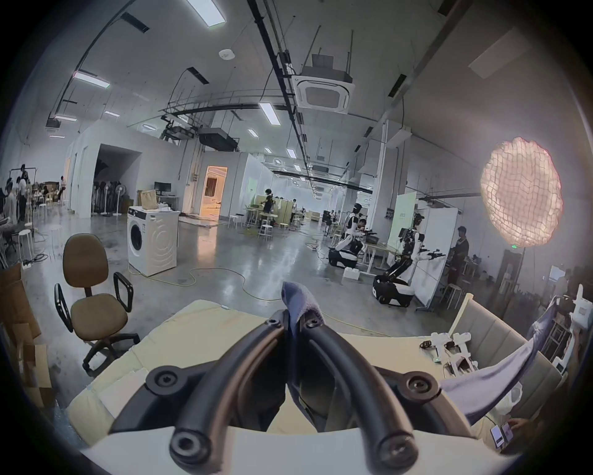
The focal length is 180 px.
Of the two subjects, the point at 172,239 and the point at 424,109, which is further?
the point at 424,109

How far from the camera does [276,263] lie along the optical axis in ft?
11.479

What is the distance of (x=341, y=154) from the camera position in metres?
7.418

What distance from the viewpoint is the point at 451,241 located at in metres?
2.033

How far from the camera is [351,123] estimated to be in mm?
5689

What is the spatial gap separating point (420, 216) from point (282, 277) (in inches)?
98.86

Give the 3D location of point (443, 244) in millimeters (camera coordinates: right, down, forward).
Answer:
(2420, 99, 2228)

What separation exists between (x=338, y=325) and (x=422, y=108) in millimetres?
6141

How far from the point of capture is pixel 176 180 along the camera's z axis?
227.21 inches

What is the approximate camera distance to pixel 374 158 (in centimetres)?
620.8

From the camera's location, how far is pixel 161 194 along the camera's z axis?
17.393 ft

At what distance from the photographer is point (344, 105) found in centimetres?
252.6

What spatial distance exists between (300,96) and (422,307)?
13.942 feet

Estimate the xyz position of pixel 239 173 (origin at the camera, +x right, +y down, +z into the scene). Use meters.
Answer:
(-2.221, -2.505, 6.215)

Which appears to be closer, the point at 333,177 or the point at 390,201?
the point at 390,201

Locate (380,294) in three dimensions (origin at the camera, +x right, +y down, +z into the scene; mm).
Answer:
(1325, 889, 2470)

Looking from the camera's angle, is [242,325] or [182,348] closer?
[182,348]

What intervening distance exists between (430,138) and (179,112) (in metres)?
8.867

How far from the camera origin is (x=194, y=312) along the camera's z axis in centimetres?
86.7

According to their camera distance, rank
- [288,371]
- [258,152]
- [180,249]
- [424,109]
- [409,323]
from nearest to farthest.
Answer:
[288,371] < [409,323] < [180,249] < [424,109] < [258,152]

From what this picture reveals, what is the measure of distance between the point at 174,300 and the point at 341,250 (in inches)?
139.05

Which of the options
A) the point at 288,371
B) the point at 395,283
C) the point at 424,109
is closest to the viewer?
the point at 288,371

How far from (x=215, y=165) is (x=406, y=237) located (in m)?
6.952
